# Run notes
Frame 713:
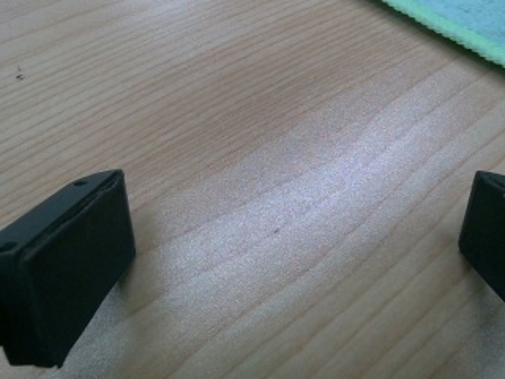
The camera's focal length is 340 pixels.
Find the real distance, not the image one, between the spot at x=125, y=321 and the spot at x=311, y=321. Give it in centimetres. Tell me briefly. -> It comes to 4.9 centimetres.
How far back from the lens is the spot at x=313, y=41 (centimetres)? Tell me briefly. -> The camera is 12.6 centimetres from the spot at x=313, y=41.
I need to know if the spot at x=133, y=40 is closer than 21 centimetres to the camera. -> yes
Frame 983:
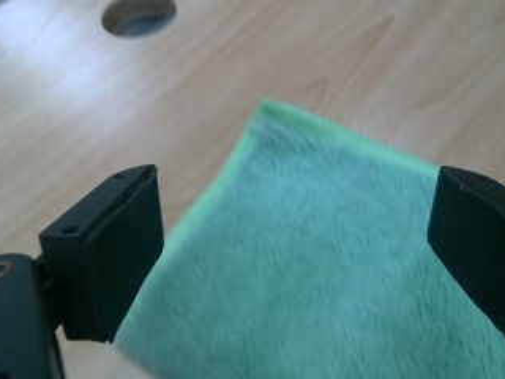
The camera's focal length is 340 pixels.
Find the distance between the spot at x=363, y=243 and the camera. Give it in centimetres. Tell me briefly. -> The depth is 14.1 centimetres.
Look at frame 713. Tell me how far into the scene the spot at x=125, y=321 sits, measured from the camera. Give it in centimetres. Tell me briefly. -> Around 9.1 centimetres.
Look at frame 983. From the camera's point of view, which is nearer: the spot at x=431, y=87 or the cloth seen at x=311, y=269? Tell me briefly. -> That's the cloth seen at x=311, y=269.
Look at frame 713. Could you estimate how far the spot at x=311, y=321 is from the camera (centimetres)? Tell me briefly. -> The spot at x=311, y=321 sits about 8.9 centimetres away.
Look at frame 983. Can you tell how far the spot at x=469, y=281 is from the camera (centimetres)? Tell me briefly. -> Maybe 8.3 centimetres.
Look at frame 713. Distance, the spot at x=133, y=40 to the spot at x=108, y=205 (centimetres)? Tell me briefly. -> About 8.0 centimetres.
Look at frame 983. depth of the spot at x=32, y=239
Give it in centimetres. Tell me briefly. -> The spot at x=32, y=239 sits about 15.8 centimetres away.
